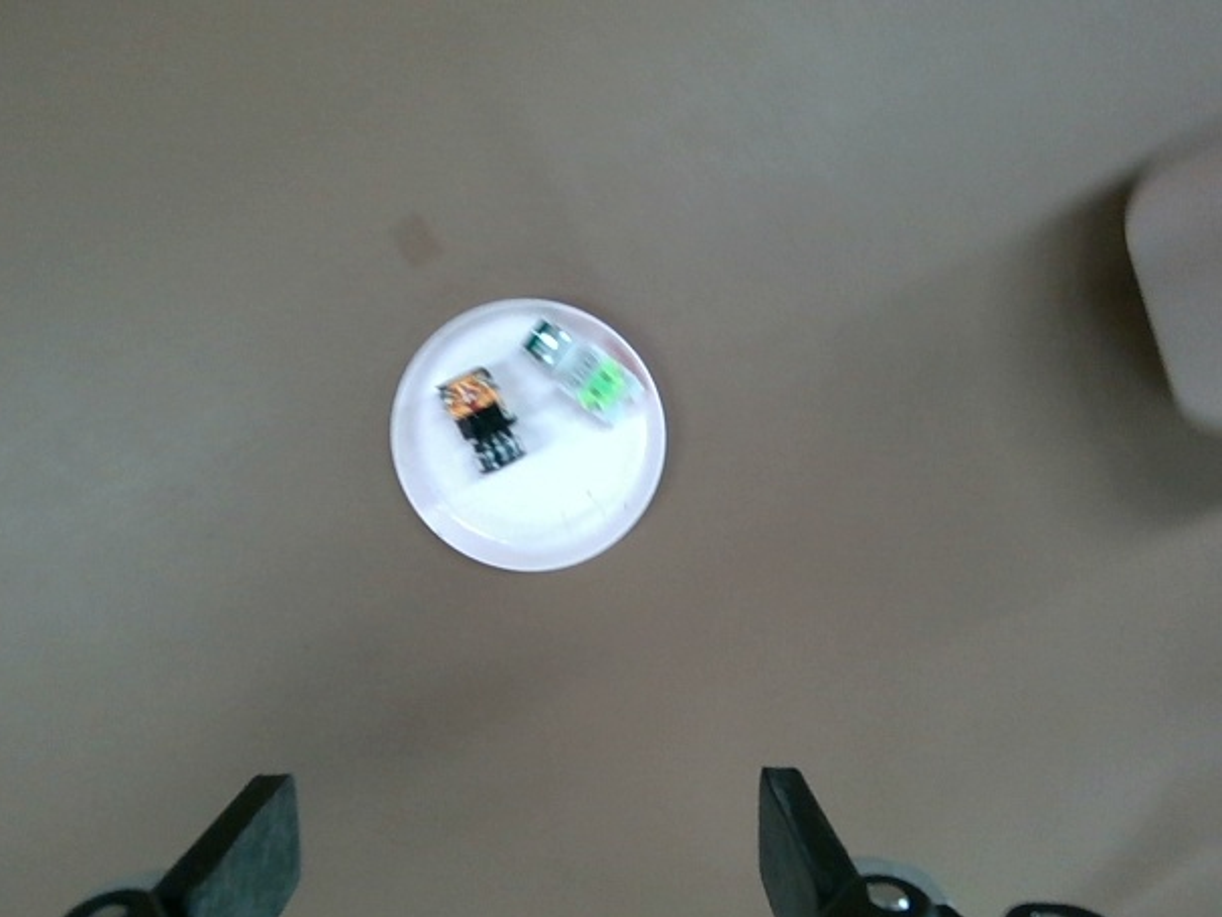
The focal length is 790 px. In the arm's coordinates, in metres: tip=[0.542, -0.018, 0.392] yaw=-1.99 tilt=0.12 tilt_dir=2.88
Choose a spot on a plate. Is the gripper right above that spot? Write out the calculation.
Plate: at (568, 499)
Spot straight below the gripper: (556, 468)
Offset right in the image ≈ 0.008 m
Offset up in the image ≈ -0.024 m
Image right, in the arm's axes = (cos(yaw), sin(yaw)) = (cos(-1.99), sin(-1.99)) = (-0.407, -0.913)
Image up, in the arm's axes = (-sin(yaw), cos(yaw)) = (0.913, -0.407)
Move = offset right * image right + offset up * image up = 0.008 * (-0.407, -0.913) + (-0.024) * (0.913, -0.407) = (-0.025, 0.002) m
Goal = tip + move = (0.542, -0.018) + (-0.025, 0.002) = (0.517, -0.016) m
Distance to move = sqrt((-0.025)^2 + 0.002^2) = 0.025 m
Lined up (within 0.02 m)? 0.025 >= 0.02, so no
